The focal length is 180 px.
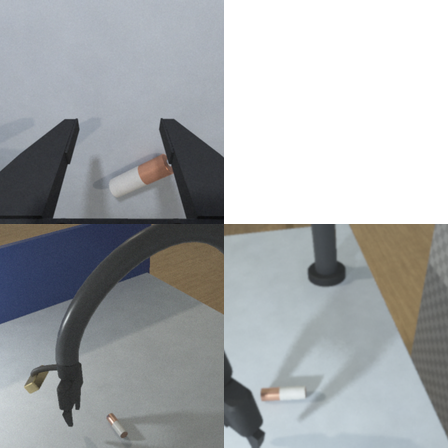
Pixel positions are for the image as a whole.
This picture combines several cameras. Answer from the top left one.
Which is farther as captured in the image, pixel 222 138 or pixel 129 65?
pixel 222 138

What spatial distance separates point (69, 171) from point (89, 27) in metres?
0.158

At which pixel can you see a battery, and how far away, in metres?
(141,176), 0.184 metres

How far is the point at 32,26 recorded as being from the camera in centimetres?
12.3

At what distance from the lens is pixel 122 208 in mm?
258

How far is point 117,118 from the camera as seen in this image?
16.5 centimetres

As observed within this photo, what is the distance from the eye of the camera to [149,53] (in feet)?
0.424

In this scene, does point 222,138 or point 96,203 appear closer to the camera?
point 222,138

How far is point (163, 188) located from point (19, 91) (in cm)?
19.2

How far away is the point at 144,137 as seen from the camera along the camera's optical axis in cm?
17.6

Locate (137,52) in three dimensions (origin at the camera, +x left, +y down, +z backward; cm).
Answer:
(-1.8, -4.2, -12.9)

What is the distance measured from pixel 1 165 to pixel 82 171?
0.301ft

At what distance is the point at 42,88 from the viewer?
0.150 m

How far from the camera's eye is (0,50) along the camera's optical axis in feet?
0.439

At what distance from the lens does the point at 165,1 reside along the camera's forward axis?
110mm

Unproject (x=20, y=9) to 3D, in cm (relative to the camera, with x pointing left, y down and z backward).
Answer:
(5.7, -6.4, -11.7)

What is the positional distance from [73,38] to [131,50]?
0.041 meters
